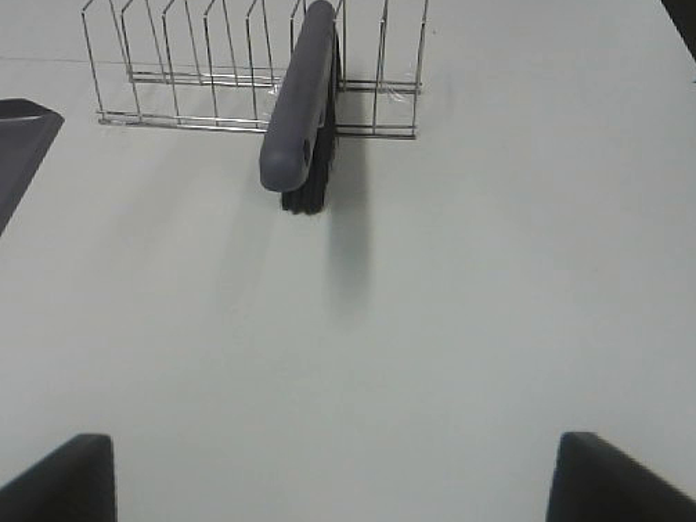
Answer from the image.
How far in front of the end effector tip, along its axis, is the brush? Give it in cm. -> about 36.7 centimeters
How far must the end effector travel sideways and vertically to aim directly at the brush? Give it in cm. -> left by 1.3 centimeters / up by 3.2 centimeters
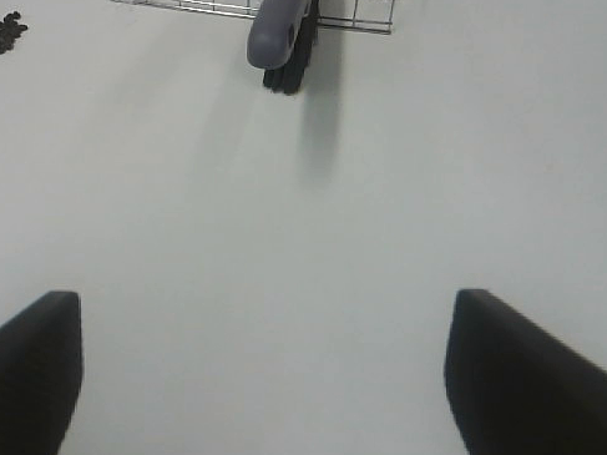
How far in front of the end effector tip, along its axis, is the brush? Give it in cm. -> about 35.3 centimeters
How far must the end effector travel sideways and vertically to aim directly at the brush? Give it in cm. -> right by 2.6 centimeters / up by 2.7 centimeters
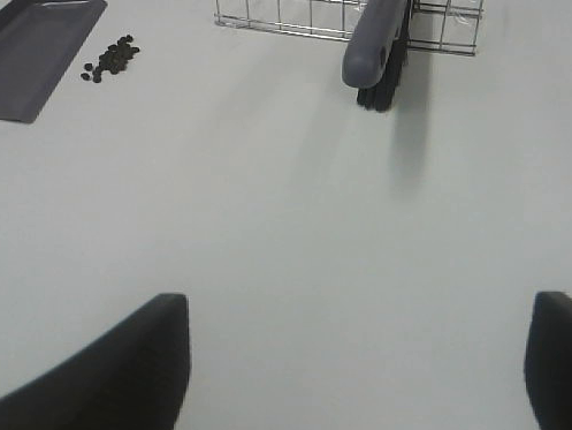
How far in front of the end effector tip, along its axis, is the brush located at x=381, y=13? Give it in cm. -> about 37.7 centimeters
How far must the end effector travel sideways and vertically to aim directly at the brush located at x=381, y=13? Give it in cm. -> right by 2.6 centimeters / up by 3.5 centimeters
